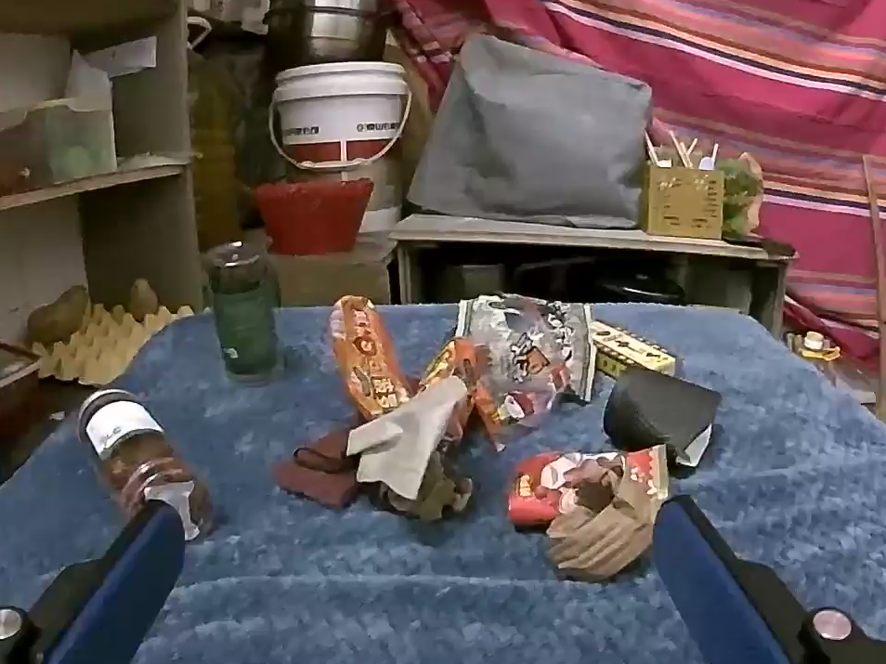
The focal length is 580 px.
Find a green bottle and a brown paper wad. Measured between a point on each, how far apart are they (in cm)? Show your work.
Green bottle: at (243, 325), depth ~ 50.2 cm
Brown paper wad: at (595, 539), depth ~ 26.6 cm
Gap in the image plane ~ 27.0 cm
Depth gap = 50.2 - 26.6 = 23.6 cm
Distance = sqrt(gap in the image plane**2 + depth gap**2) = sqrt(27.0**2 + 23.6**2) = 35.9 cm
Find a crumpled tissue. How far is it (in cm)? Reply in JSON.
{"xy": [405, 446], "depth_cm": 31.8}
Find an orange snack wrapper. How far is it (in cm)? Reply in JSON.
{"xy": [364, 358], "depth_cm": 46.4}
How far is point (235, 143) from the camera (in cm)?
119.6
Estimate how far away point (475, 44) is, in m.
1.07
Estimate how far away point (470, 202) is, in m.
1.19
